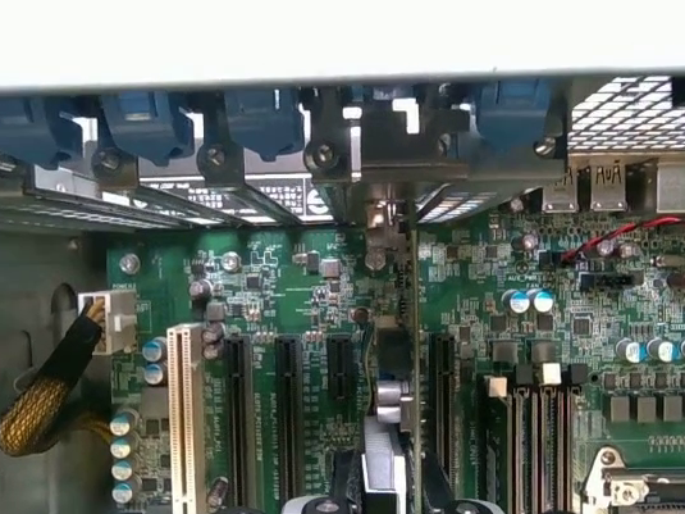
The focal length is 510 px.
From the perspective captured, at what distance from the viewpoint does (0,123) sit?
0.083m

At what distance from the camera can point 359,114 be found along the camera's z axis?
0.094 meters

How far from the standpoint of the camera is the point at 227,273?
0.677 ft

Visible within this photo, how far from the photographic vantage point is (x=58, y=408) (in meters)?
0.143

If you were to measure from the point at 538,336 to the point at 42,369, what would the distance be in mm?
177

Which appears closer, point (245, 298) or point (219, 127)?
point (219, 127)

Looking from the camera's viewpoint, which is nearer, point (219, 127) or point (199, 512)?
point (219, 127)

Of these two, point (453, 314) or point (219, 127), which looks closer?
point (219, 127)

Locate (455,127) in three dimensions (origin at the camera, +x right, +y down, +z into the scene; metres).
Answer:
(0.021, -0.024, 0.093)

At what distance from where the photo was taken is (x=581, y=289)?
20.2cm

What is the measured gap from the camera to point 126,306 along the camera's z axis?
0.197 m

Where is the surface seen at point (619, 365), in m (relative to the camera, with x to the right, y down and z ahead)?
(0.113, 0.044, 0.201)

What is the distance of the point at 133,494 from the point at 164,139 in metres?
0.175

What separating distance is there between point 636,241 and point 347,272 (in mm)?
118

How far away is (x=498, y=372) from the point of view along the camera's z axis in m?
0.202

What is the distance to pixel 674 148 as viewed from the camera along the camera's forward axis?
0.541ft

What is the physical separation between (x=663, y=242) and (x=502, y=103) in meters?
0.160

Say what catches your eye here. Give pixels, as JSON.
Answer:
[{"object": "gpu", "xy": [386, 450]}]
